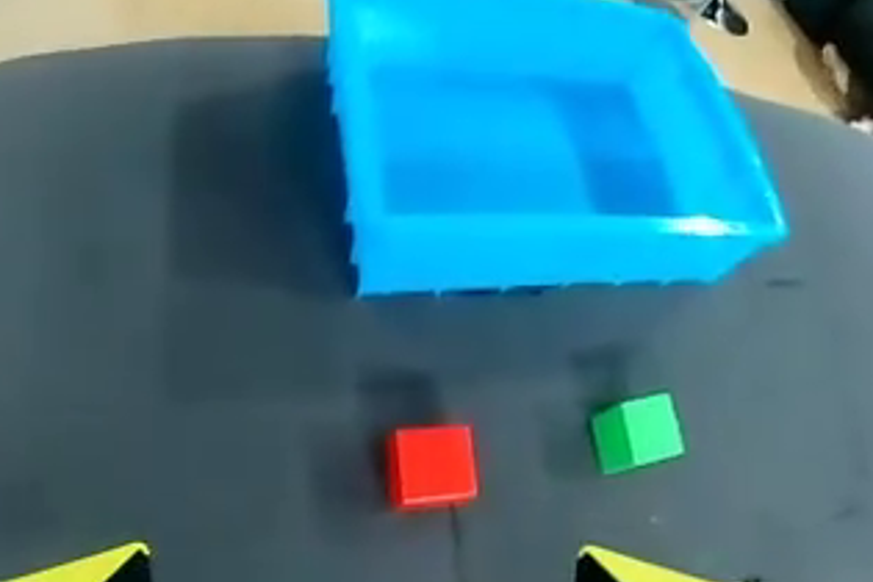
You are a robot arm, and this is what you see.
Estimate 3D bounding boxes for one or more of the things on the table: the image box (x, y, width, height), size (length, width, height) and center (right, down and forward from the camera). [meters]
1. green cube: [590, 394, 95, 83], [0.032, 0.030, 0.029], [0.094, 0.066, 0.259] m

